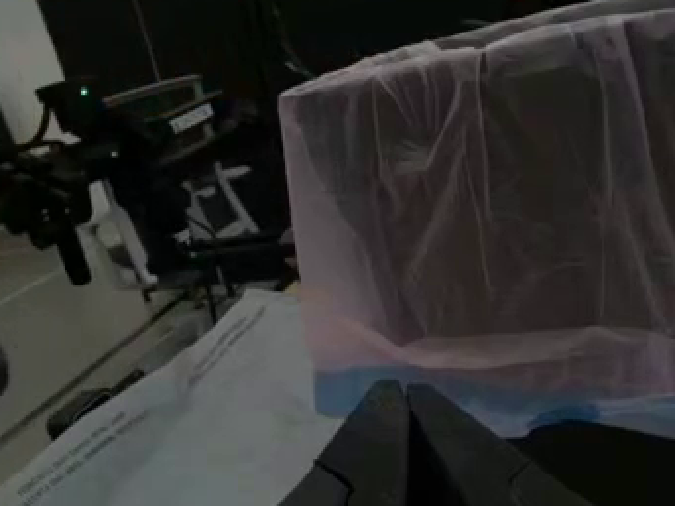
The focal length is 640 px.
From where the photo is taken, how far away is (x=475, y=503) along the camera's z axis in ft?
0.204

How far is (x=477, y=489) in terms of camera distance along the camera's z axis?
65 millimetres

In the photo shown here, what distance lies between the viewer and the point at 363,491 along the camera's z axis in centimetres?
6.4

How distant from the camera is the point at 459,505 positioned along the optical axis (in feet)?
0.214

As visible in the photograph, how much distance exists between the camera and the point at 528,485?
6.5 centimetres

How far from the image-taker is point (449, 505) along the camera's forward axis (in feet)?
0.229

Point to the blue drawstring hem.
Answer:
[628, 410]

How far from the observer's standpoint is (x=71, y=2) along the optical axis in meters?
2.997
